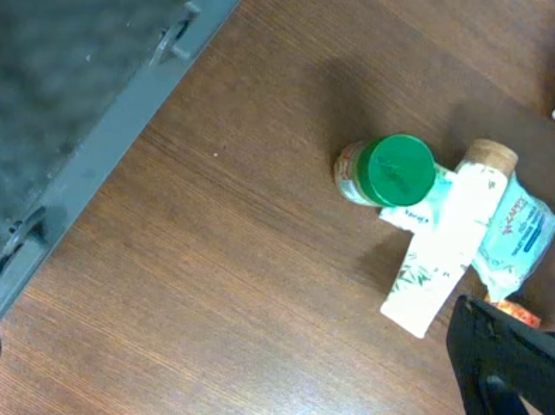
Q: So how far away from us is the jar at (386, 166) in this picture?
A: 40.6 centimeters
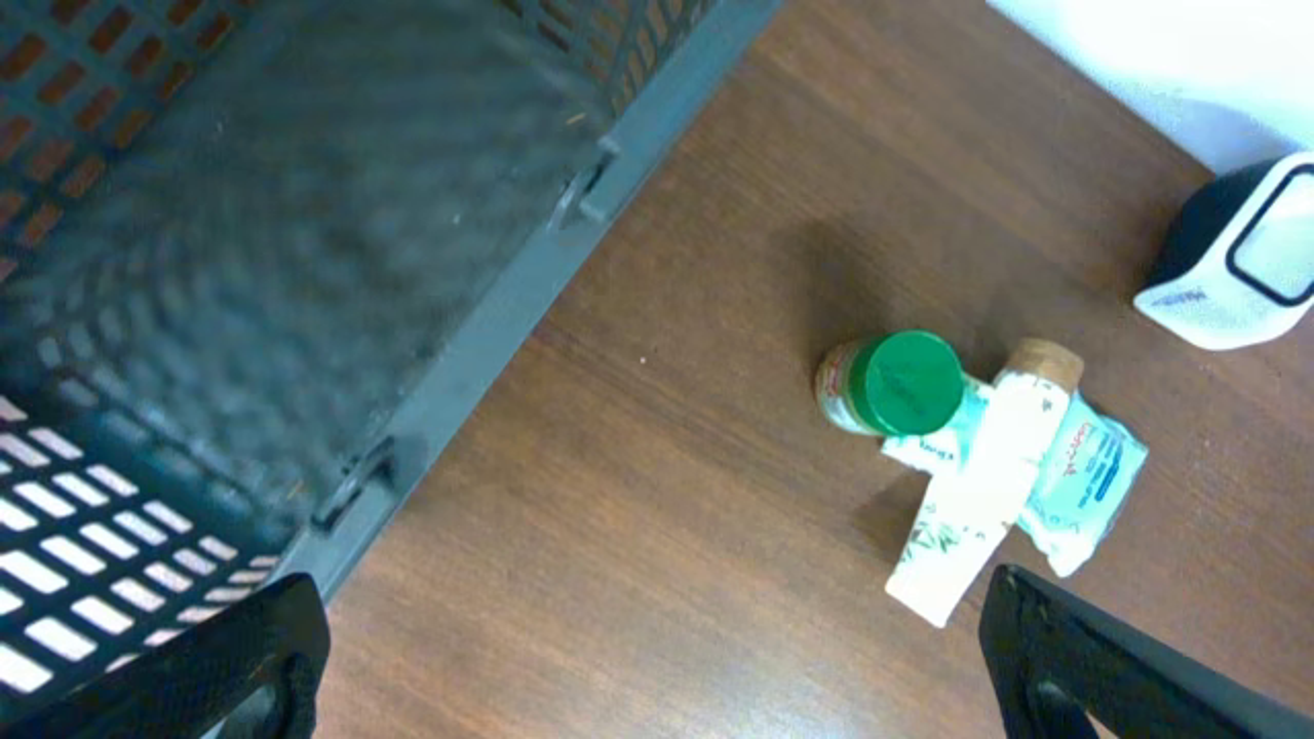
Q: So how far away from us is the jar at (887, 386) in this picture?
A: 40.5 centimeters
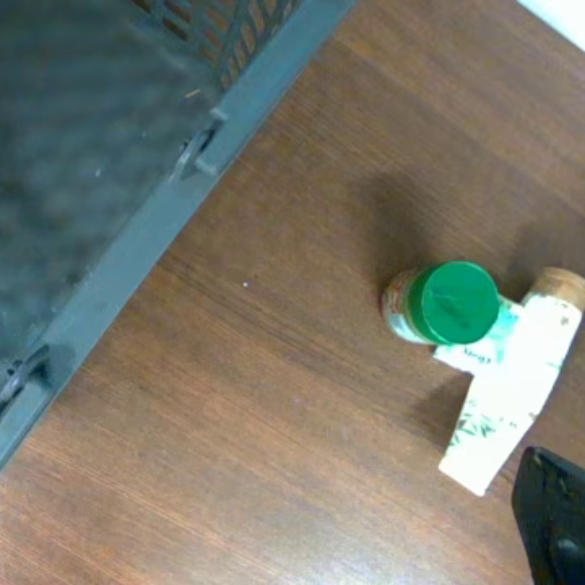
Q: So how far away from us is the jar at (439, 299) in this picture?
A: 40.6 centimeters
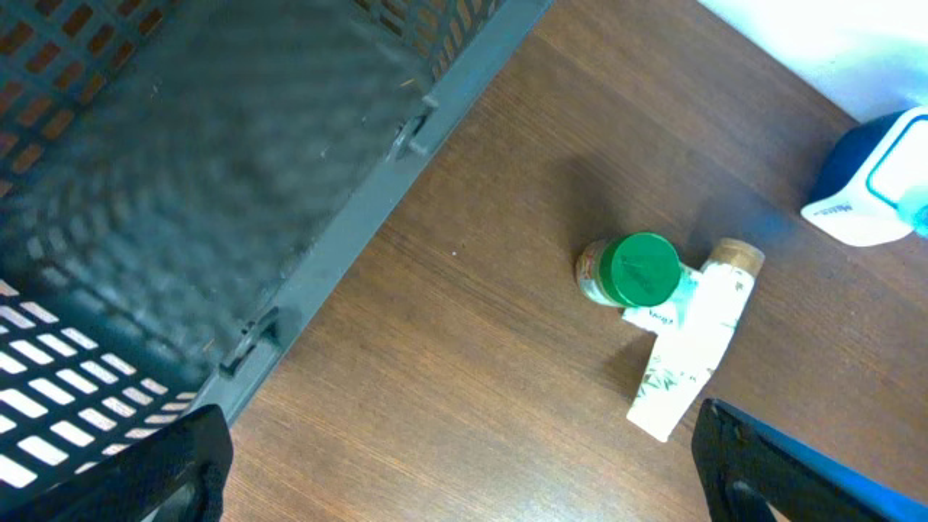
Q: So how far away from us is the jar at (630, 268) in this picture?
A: 40.6 centimeters
